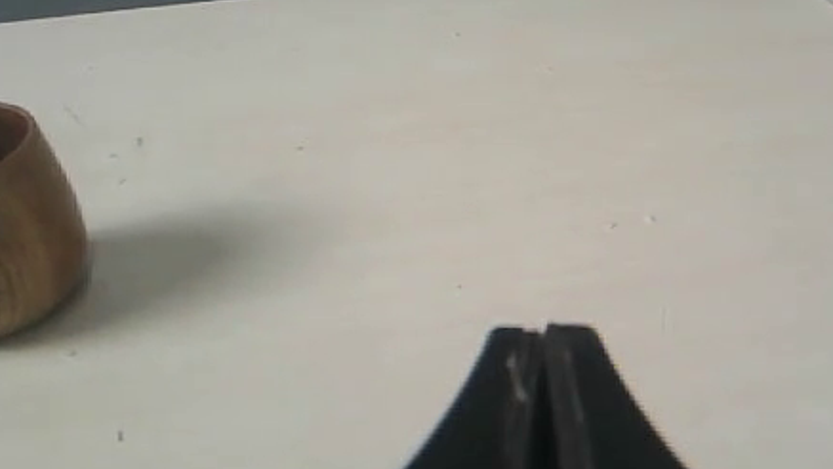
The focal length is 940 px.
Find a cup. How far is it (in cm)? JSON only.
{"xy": [4, 220], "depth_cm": 34.5}
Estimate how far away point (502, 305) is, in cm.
38.7
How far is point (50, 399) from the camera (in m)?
0.35
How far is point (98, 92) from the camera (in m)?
0.54
